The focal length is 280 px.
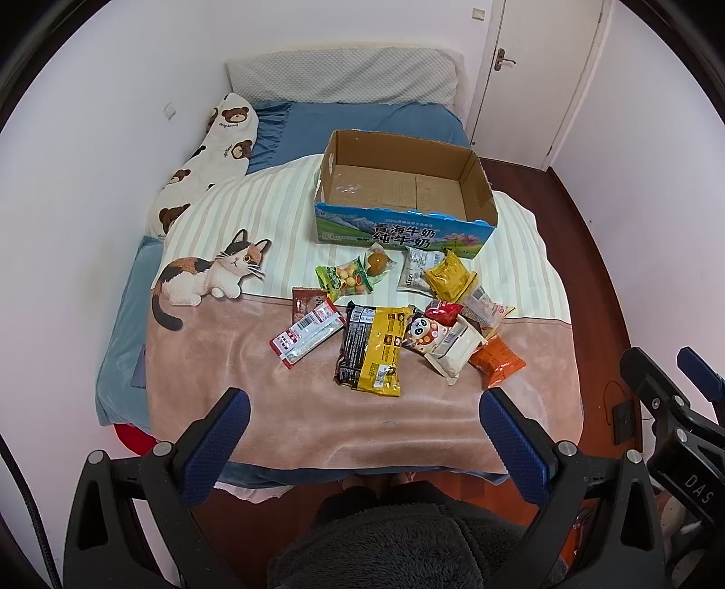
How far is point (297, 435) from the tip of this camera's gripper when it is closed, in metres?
0.330

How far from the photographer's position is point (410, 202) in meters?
0.618

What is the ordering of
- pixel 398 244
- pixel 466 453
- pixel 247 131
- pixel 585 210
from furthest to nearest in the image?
pixel 585 210
pixel 247 131
pixel 398 244
pixel 466 453

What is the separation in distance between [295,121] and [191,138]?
64.5cm

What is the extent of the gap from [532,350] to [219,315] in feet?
2.012

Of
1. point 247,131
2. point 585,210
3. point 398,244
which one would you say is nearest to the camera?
point 398,244

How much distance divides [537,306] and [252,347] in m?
0.554

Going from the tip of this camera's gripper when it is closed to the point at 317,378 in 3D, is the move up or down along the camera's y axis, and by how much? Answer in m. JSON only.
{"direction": "down", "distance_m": 0.085}

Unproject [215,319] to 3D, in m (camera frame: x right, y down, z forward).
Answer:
(-0.308, 0.026, 0.507)

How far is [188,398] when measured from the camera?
0.425 metres

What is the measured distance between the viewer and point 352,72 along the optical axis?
134.0 cm

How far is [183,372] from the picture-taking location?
0.451m

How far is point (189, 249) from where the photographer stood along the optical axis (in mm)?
564

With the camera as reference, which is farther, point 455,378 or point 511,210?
point 511,210

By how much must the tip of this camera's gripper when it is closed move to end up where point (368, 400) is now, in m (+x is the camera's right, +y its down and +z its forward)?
(0.004, 0.115, 0.294)

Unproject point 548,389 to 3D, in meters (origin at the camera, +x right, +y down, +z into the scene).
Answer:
(0.333, 0.151, 0.407)

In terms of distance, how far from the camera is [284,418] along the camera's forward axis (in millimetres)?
409

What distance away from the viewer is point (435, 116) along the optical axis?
143.0 cm

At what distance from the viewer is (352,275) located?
20.64 inches

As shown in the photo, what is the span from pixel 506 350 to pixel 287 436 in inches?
15.06

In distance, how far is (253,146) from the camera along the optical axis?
1.297 meters

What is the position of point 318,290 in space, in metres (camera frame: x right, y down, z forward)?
(-0.090, -0.030, 0.521)

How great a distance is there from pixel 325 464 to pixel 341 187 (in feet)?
1.936

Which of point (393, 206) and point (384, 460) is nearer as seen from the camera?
point (384, 460)

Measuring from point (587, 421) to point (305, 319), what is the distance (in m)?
1.666

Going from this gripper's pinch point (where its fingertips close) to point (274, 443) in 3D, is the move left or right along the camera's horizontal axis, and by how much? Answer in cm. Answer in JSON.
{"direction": "left", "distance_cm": 14.5}

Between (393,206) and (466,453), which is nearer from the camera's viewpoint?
(466,453)
